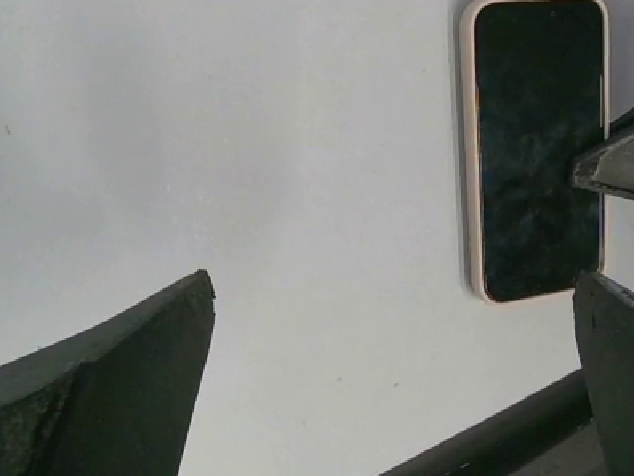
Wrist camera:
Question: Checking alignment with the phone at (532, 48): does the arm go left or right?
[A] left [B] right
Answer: [B] right

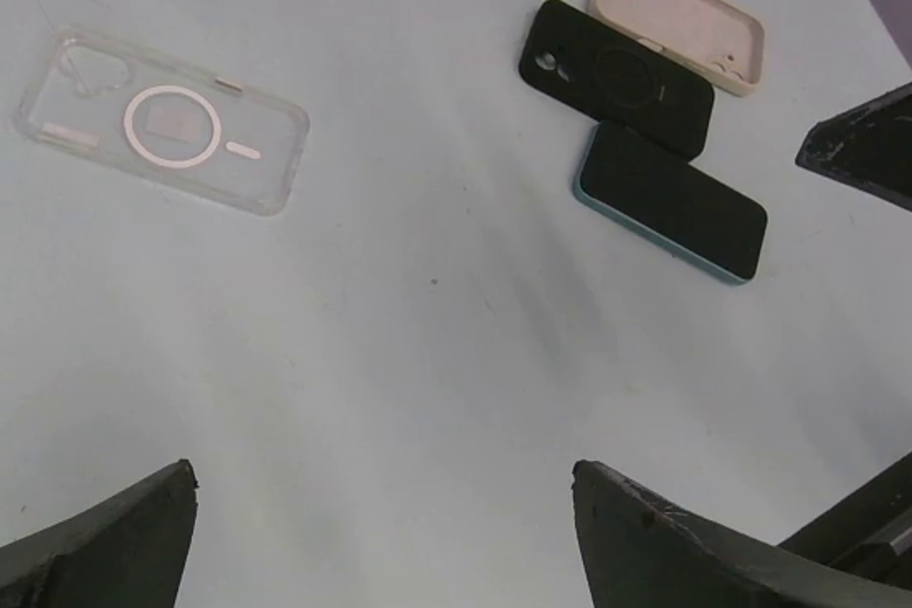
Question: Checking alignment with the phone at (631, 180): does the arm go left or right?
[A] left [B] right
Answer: [B] right

